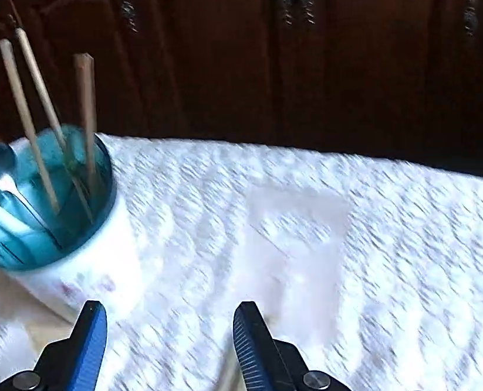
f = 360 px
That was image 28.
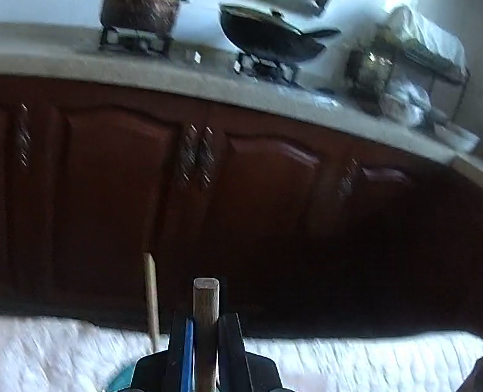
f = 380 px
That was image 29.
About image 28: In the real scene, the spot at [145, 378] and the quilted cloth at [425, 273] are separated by 0.260 metres, point to point.
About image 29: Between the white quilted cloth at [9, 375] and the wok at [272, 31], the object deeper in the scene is the wok.
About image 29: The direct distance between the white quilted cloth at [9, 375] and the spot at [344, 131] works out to 0.901 metres.
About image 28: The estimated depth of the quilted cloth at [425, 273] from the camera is 0.297 metres.
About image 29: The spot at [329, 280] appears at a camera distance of 1.196 metres.
